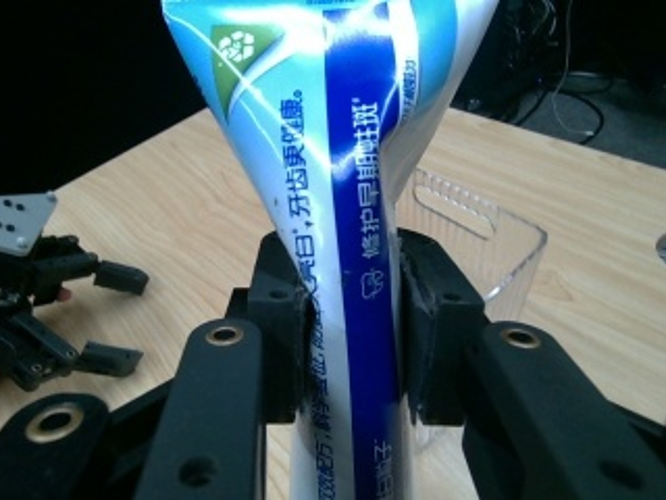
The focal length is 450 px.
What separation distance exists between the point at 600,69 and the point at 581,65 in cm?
7.0

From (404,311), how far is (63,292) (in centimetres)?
34.9

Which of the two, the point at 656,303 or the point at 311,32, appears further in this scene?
the point at 656,303

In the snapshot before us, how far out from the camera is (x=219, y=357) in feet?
0.221

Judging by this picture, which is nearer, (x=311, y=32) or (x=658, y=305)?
(x=311, y=32)

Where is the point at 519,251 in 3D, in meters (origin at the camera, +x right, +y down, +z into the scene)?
(0.090, 0.001, 0.224)

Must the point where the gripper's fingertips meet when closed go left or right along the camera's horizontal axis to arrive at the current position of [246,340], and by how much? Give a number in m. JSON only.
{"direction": "left", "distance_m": 0.017}

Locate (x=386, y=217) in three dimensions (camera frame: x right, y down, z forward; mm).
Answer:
(9, -6, 82)

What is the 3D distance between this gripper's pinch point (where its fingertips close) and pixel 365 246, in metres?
0.034

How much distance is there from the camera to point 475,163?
440mm

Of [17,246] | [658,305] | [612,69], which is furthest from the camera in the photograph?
[612,69]

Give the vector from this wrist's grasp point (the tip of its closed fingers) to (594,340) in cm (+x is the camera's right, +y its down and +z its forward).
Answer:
(16.1, 4.9, 18.0)

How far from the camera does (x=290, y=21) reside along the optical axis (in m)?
0.075

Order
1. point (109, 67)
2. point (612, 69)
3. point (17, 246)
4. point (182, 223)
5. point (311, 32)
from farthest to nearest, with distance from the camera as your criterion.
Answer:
1. point (612, 69)
2. point (109, 67)
3. point (182, 223)
4. point (17, 246)
5. point (311, 32)

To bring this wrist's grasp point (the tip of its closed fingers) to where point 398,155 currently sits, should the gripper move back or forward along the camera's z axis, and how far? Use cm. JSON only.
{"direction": "back", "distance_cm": 2.7}

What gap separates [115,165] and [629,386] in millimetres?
545

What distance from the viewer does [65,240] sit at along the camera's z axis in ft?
1.121

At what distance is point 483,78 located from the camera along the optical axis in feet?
5.243

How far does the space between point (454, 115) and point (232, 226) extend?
274mm

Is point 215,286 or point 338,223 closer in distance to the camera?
point 338,223

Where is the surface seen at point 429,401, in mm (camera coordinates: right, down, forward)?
(17, 27, 82)

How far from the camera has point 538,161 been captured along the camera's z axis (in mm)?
428

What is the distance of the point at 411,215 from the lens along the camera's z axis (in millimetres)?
288

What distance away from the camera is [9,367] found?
0.264 metres

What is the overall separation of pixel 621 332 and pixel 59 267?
389 millimetres

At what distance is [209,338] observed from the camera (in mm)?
72

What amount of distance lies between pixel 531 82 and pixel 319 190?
186.8 centimetres
